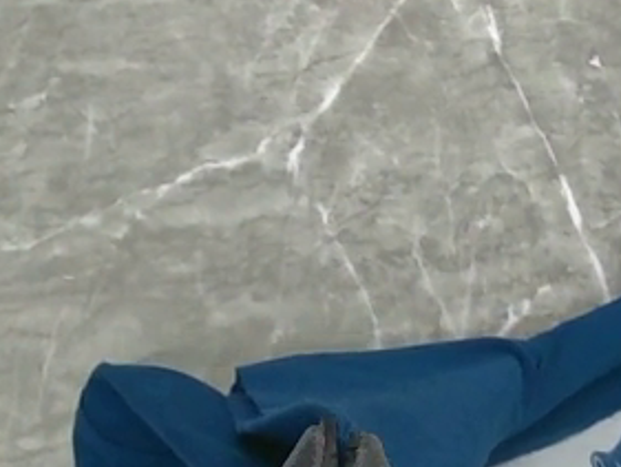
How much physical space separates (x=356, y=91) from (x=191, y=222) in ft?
0.375

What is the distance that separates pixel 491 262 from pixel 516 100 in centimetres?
10.0

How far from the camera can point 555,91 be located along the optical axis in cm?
47.6

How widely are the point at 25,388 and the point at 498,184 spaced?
0.800ft

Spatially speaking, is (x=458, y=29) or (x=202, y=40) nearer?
(x=202, y=40)

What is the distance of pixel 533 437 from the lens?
1.234 ft

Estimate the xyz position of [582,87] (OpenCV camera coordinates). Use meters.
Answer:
(0.151, -0.080, 0.480)

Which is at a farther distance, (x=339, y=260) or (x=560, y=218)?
(x=560, y=218)

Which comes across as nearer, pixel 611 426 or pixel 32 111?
pixel 611 426

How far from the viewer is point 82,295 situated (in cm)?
37.8

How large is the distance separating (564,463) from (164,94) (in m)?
0.256

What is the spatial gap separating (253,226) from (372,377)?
0.299 feet

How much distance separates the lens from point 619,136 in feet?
1.540

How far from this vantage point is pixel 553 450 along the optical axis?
1.234 ft

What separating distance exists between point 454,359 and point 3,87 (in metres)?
0.241

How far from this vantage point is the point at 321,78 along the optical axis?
1.485 feet

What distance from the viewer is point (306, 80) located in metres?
0.450

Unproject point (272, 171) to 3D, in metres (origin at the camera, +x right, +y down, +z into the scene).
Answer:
(-0.017, -0.028, 0.422)

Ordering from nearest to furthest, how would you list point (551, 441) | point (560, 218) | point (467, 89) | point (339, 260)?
1. point (551, 441)
2. point (339, 260)
3. point (560, 218)
4. point (467, 89)

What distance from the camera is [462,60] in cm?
47.4

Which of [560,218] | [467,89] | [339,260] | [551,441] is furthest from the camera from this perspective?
[467,89]

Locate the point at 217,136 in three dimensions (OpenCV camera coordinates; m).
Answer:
(-0.043, -0.045, 0.426)

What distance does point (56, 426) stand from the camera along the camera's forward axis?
34.9 cm
